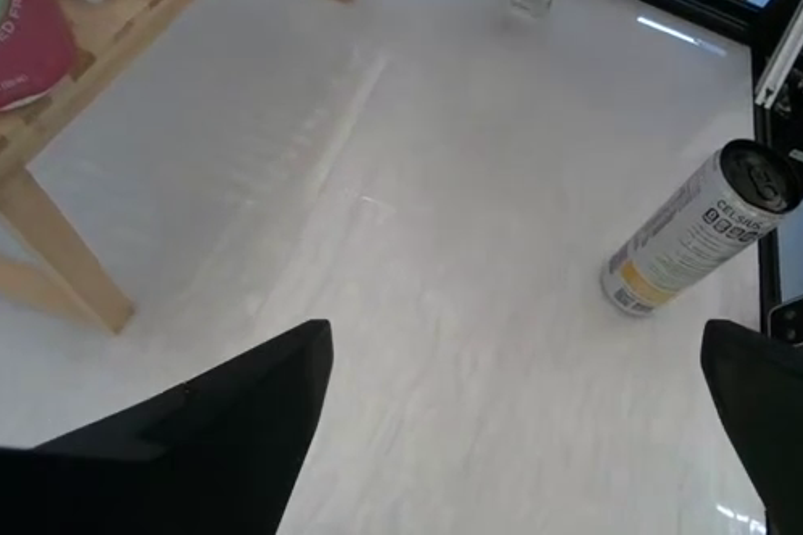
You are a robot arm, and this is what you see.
Q: To list the red can seen at [10, 49] after the Spindrift can seen at [737, 195] when naming things across the image from one edge to the other, which edge, left or right, do you begin at?
A) right
B) left
A: A
Q: Suppose the robot spins its wrist half a turn around the camera's viewing axis. Would the red can seen at [10, 49] then appear left or right of the Spindrift can seen at [737, 195]?
A) left
B) right
A: B
Q: If the gripper traveled in a straight line from the camera to each object, which trip would be shorter, the Spindrift can seen at [737, 195] or the red can seen at [10, 49]?
A) the red can
B) the Spindrift can
A: A
